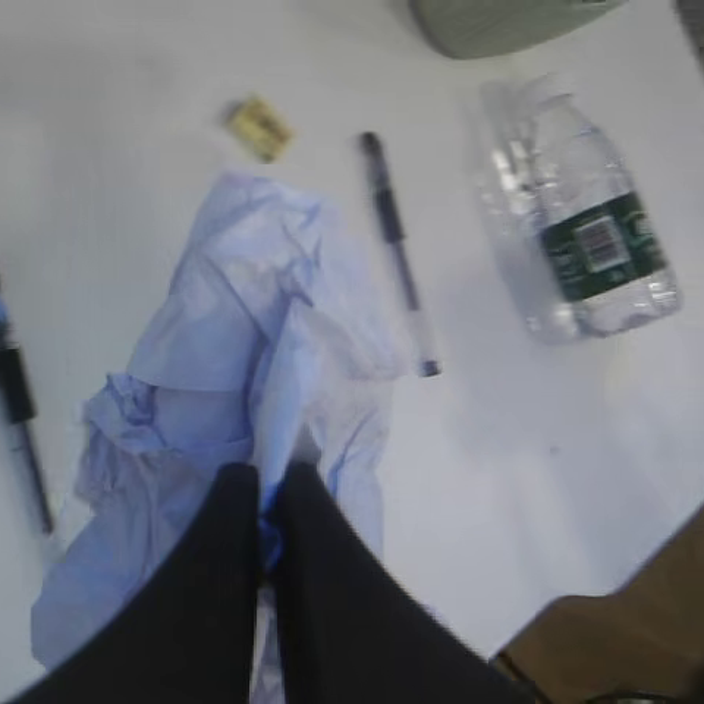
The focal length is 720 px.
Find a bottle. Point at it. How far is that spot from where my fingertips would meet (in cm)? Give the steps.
Where the fingertips would meet: at (267, 517), depth ≈ 12.0 cm
Bottle: at (597, 238), depth ≈ 45.8 cm
Ahead = object depth - fingertip depth = 45.8 - 12.0 = 33.8 cm
Right of the fingertips ≈ 21.4 cm
Down from the fingertips ≈ -8.8 cm
Total distance = sqrt(ahead^2 + right^2 + down^2) = sqrt(33.8^2 + 21.4^2 + (-8.8)^2) = 41.0 cm
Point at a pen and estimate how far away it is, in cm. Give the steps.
Location: (427, 367)
Opposite edges: (367, 132), (430, 376)
Apparent size = sqrt((430 - 367)^2 + (376 - 132)^2) = 252 px
Physical size ≈ 15.2 cm
Distance = focal length * physical size / apparent size = 720 * 15.2 / 252 = 43.4 cm
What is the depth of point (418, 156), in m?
0.460
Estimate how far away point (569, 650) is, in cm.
139.3
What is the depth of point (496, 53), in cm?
49.8
